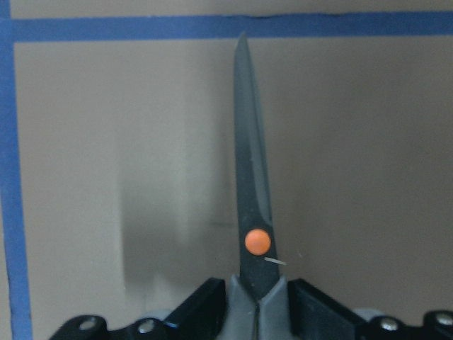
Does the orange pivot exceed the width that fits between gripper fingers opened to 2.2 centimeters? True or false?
False.
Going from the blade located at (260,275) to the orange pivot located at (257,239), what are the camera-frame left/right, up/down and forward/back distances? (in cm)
Left 0.1 centimeters, up 1.5 centimeters, back 0.0 centimeters.
